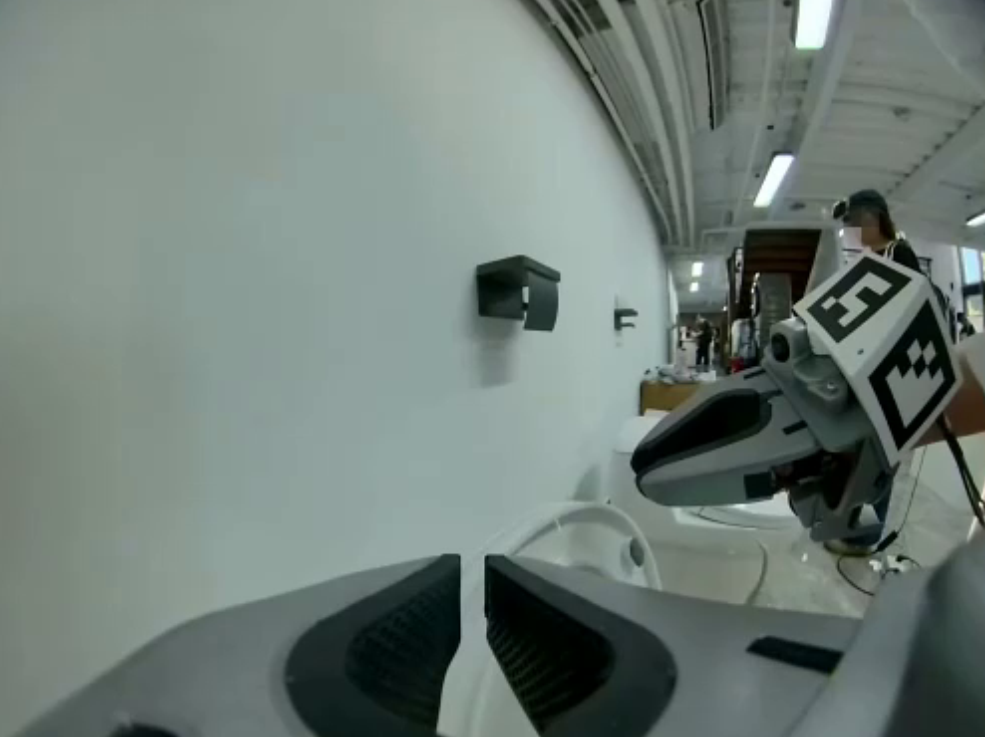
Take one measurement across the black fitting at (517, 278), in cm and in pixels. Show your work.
Actual size ≈ 11.9 cm
Endpoints: (513, 320), (520, 255)
Size in pixels = √((520 - 513)² + (320 - 255)²) = 65 px
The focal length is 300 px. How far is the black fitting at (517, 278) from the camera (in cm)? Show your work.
Distance = focal length · actual size / size in pixels = 300 · 11.9 / 65 = 54.9 cm
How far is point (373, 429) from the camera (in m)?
0.415
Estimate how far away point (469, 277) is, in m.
0.546
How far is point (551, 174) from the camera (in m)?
0.800
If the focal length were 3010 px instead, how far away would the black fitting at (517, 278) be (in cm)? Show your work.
Distance = focal length · actual size / size in pixels = 3010 · 11.9 / 65 = 551.1 cm
